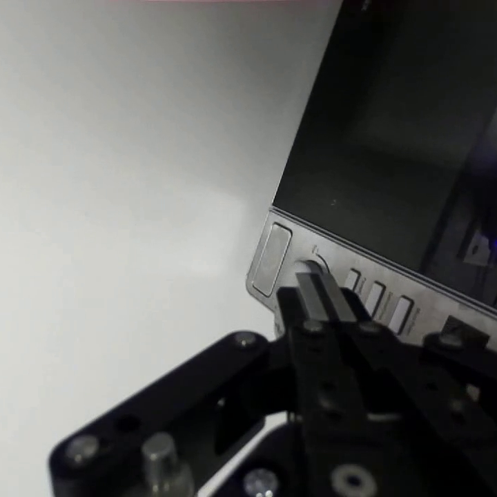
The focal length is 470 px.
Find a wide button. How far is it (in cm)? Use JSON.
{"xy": [272, 258], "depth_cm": 39.5}
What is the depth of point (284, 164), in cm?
42.0
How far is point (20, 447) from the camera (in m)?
0.383
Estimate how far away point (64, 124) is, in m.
0.314
